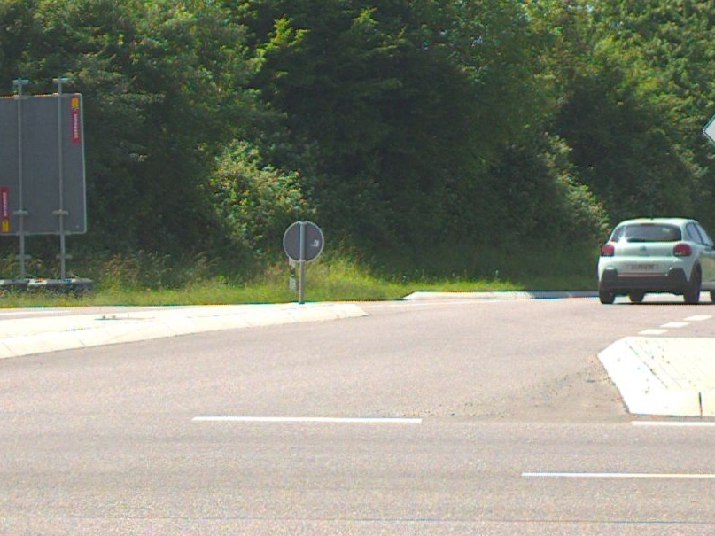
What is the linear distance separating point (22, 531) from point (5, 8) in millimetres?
51218

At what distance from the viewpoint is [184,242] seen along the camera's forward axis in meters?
73.4

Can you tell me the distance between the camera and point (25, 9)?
66752 millimetres

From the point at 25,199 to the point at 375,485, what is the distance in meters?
52.1

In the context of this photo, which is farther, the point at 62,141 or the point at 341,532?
the point at 62,141

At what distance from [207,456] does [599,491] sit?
2967 millimetres

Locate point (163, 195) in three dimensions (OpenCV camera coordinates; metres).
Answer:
(-4.63, -1.73, 72.47)

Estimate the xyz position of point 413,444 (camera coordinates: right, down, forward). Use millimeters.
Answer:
(360, 1135, 19634)

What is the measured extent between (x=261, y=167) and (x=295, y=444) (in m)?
58.4

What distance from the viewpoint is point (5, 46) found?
64576 millimetres

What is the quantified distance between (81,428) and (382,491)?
4.44 meters

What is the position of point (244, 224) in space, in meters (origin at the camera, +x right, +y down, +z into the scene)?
(-2.81, -1.07, 75.44)

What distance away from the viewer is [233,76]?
243 feet

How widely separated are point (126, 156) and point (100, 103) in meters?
12.4

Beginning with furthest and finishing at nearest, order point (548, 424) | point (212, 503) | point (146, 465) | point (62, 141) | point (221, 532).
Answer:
1. point (62, 141)
2. point (548, 424)
3. point (146, 465)
4. point (212, 503)
5. point (221, 532)

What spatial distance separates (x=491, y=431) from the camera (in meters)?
20.6

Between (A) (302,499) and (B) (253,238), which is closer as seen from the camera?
(A) (302,499)

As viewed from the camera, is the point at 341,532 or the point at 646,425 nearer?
the point at 341,532

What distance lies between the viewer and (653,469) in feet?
58.7

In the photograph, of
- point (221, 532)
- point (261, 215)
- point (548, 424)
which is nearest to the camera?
point (221, 532)

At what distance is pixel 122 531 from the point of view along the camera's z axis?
1487 cm

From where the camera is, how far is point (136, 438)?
65.8ft

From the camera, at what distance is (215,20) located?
72.3 metres
